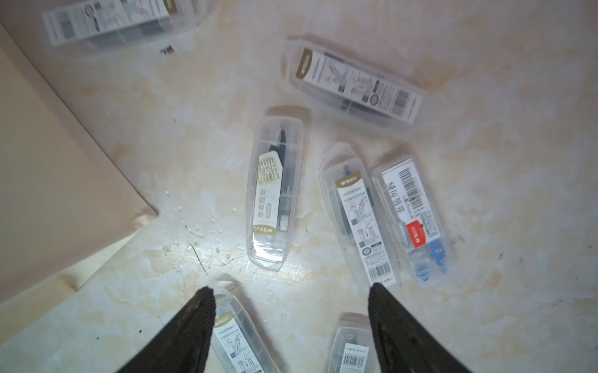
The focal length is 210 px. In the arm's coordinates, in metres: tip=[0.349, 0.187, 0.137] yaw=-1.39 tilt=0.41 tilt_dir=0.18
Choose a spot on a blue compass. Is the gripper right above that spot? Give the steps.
Blue compass: pixel (418, 223)
Where the gripper would land: (293, 226)
Error right in the image ≈ 0.120 m
Error up in the image ≈ 0.007 m
Image right, in the arm's axes = (cos(yaw), sin(yaw)) = (cos(-1.39), sin(-1.39)) = (0.180, -0.984)
Image up, in the arm's axes = (-sin(yaw), cos(yaw)) = (0.984, 0.180)
Move = error right × image right + error up × image up = 0.120 × (0.180, -0.984) + 0.007 × (0.984, 0.180) = (0.028, -0.117) m
Goal = tip + move = (0.349, 0.187) + (0.028, -0.117) = (0.377, 0.070) m
Distance to move = √(0.028² + (-0.117)²) = 0.120 m
Lined up (within 0.02 m)? 0.120 ≥ 0.02, so no
